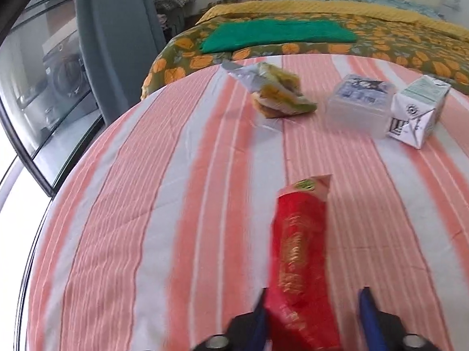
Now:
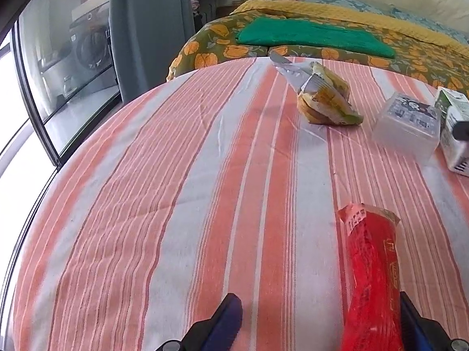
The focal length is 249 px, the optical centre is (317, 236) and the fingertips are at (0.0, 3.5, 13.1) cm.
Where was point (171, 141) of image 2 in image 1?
[146, 156]
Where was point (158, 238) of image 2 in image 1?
[140, 240]
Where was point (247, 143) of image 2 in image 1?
[210, 146]
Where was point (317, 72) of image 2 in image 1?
[261, 72]
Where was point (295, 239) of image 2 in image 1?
[253, 224]
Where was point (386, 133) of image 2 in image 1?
[337, 115]
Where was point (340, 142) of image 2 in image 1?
[294, 131]
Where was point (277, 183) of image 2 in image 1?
[236, 178]
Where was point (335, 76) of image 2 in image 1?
[281, 72]
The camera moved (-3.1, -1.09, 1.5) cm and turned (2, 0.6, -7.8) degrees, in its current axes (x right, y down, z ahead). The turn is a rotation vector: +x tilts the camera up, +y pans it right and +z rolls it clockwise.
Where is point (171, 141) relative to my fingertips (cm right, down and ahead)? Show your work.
Same point in image 1: (146, 156)
Lens distortion: too large to triangulate
Depth ≈ 18.4 cm
Right of the camera ≈ -13.2 cm
Down from the camera ≈ -8.6 cm
From the fingertips = (right, down, depth) - fingertips = (-13.2, -8.6, 18.4) - (0.0, 3.5, 13.1) = (-13.2, -12.1, 5.3) cm
Between the fingers? no
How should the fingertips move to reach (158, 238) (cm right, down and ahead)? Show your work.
Same point in image 1: (140, 240)
Lens distortion: too large to triangulate
Depth ≈ 13.2 cm
Right of the camera ≈ -9.9 cm
Down from the camera ≈ 0.2 cm
From the fingertips = (right, down, depth) - fingertips = (-9.9, 0.2, 13.2) - (0.0, 3.5, 13.1) = (-9.9, -3.3, 0.1) cm
Between the fingers? no
